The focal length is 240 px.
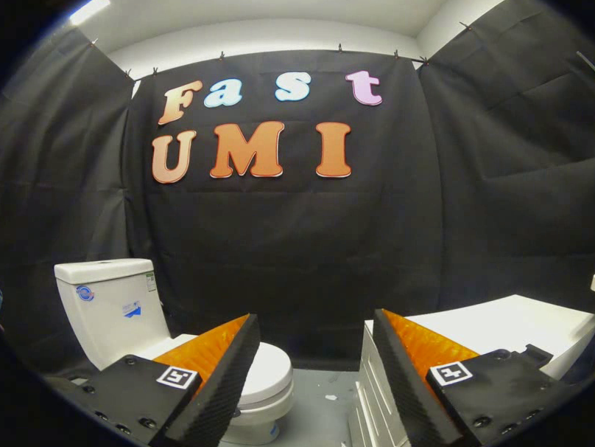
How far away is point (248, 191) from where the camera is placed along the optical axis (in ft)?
3.931

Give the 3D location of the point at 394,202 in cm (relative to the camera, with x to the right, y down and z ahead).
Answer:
(48.7, -12.2, 114.4)

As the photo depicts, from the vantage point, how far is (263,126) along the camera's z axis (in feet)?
3.910

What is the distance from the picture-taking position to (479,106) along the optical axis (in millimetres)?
800

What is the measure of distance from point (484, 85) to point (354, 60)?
2.722 ft

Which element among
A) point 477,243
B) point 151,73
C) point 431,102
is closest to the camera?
point 477,243

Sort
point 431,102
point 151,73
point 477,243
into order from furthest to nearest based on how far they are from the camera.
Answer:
point 151,73
point 431,102
point 477,243

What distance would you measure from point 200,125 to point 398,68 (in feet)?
4.300

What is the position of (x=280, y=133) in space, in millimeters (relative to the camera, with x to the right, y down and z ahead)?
(-98, -537, 1185)

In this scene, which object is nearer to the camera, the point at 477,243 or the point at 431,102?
the point at 477,243

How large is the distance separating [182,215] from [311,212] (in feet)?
2.347

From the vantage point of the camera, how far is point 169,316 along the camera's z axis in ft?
4.181

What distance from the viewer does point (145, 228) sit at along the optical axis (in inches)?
50.16

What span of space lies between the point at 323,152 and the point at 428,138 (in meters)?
0.608

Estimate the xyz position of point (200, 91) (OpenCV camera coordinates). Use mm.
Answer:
(-646, -958, 1241)

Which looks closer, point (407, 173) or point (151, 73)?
point (407, 173)

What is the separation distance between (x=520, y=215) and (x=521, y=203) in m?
0.060

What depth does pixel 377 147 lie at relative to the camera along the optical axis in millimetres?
1155

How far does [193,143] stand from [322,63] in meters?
0.970

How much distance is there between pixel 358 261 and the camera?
3.789 feet

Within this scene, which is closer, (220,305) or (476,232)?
(476,232)

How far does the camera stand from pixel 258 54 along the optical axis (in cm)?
121.9

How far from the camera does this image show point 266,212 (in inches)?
46.84
